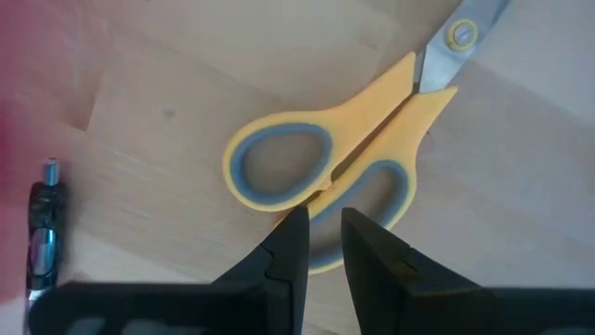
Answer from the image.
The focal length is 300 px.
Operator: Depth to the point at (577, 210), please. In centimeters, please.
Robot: ~13.7 cm
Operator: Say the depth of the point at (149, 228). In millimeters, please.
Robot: ~143 mm
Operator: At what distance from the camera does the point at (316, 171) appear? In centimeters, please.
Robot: ~12.8 cm
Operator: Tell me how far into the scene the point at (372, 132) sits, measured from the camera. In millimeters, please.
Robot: ~126 mm
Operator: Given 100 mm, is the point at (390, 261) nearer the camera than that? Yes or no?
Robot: Yes
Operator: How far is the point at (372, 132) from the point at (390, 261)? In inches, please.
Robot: ~2.8 in
